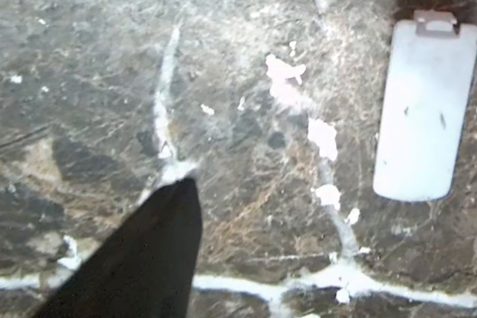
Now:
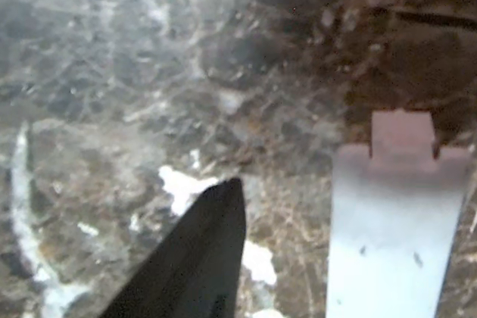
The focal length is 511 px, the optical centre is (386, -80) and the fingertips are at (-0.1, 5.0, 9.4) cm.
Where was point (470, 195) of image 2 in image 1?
[476, 81]
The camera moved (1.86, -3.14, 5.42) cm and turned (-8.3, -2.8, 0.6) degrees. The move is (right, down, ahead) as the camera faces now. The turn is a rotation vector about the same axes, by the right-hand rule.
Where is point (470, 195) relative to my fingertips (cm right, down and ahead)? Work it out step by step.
Match in image 1: (476, 81)
Lens distortion: small
With the camera's turn undone = (476, 81) rotated by (8.3, 2.8, -0.6) degrees = (500, 3)
Disparity in y = 3 − 195 = -192 px
Pixels from centre = 3 − (-80) = 83 px
Depth = (focal length × move down − pixels from centre × move ahead) ÷ disparity = (511 × (-3.14) − 83 × 5.42) ÷ (-192) = (-1604.54 − 449.86) ÷ (-192) = -2054.4 ÷ (-192) = 10.7 cm
Right of the camera ≈ 1.8 cm
Down from the camera ≈ 5.4 cm
From the fingertips = (right, down, depth) − fingertips = (1.8, 5.4, 10.7) − (-0.1, 5.0, 9.4) = (1.9, 0.4, 1.3) cm
Would closing now pinch that exact spot? maybe
